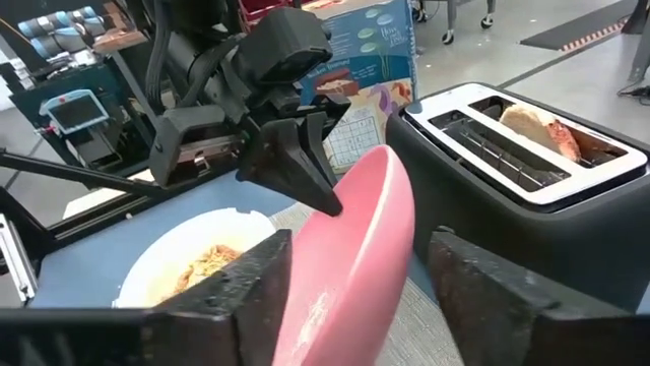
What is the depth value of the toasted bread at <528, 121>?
Roughly 27 cm.

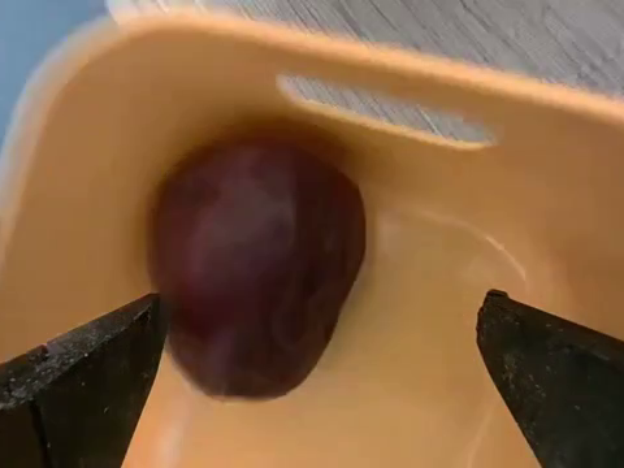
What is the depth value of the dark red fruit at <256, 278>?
Roughly 11 cm.

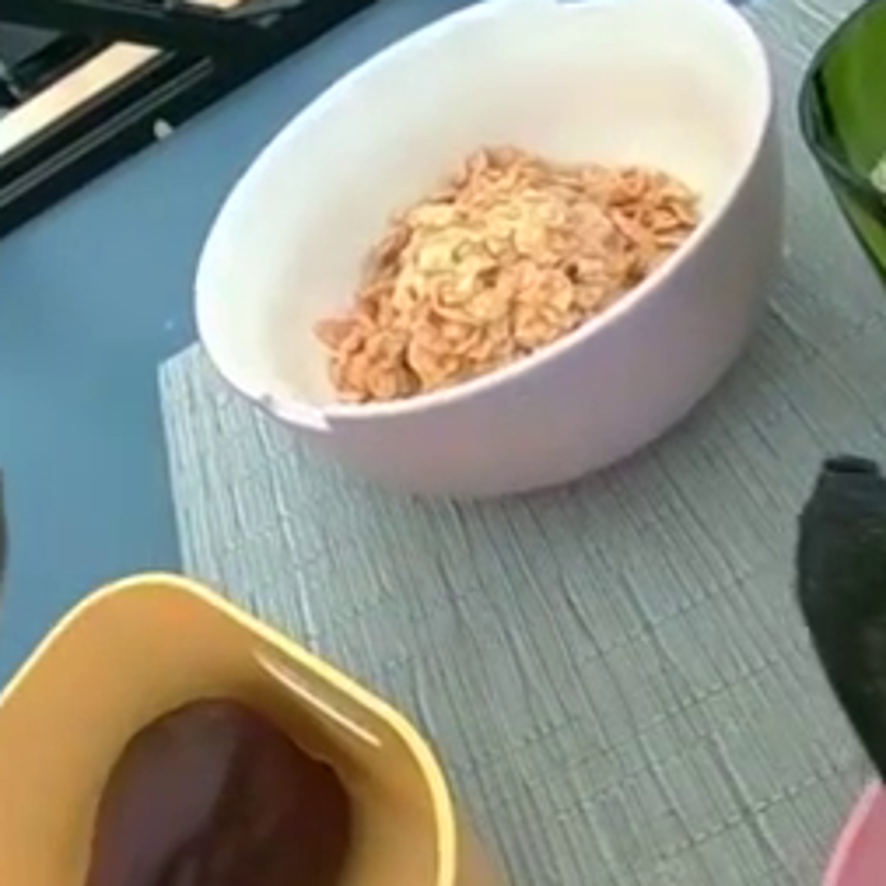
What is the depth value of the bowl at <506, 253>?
Roughly 34 cm.

